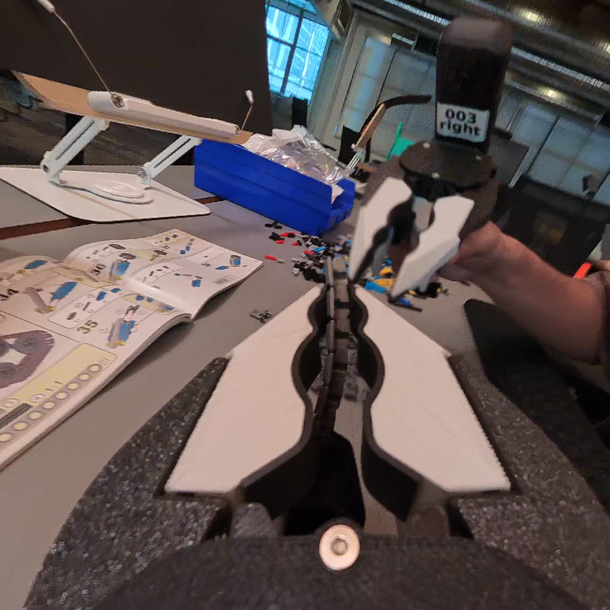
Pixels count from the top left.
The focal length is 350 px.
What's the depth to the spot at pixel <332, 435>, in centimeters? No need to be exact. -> 13 centimeters
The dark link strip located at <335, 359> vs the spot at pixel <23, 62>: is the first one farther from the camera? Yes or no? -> No
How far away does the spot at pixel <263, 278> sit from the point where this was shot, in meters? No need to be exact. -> 0.45 meters
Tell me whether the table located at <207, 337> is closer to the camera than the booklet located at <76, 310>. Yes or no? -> No
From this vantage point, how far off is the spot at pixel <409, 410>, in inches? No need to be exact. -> 3 inches
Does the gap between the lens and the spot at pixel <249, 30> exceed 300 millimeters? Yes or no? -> Yes
